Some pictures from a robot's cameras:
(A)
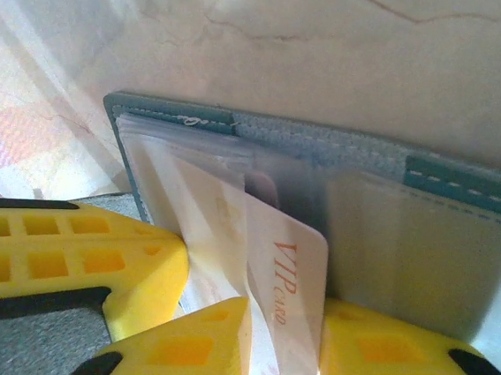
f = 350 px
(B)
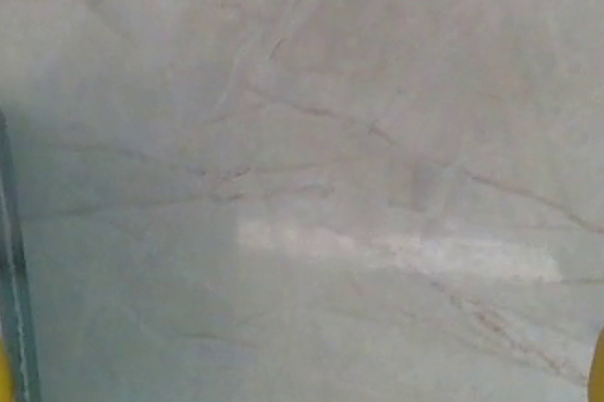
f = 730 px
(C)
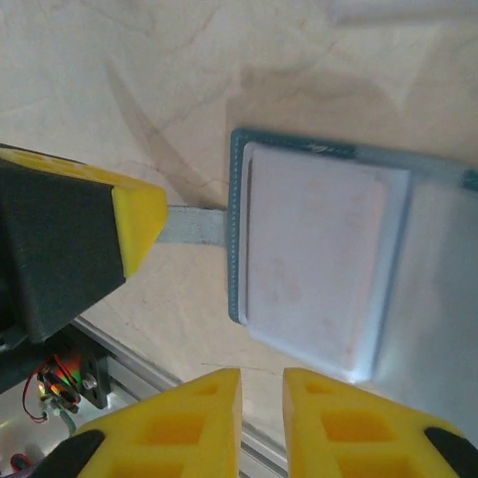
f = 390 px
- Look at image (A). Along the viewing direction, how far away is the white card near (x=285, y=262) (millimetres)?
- The white card near (x=285, y=262) sits about 76 millimetres away.
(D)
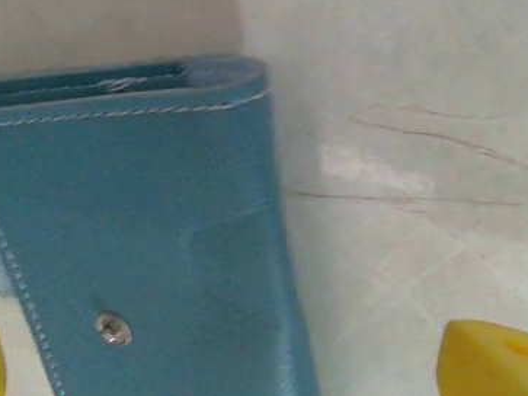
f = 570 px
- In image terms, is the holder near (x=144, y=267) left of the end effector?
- Yep
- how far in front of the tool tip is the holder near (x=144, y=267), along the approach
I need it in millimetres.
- Still 23 millimetres.
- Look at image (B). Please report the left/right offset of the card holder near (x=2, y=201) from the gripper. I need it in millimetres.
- 63 millimetres to the left, roughly.
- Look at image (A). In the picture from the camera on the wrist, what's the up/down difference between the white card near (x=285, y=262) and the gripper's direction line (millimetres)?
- Go 23 millimetres up.
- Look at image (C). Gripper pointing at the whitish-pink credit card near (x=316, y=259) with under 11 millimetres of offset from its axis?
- Nope
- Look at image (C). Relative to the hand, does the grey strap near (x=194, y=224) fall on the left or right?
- The answer is left.
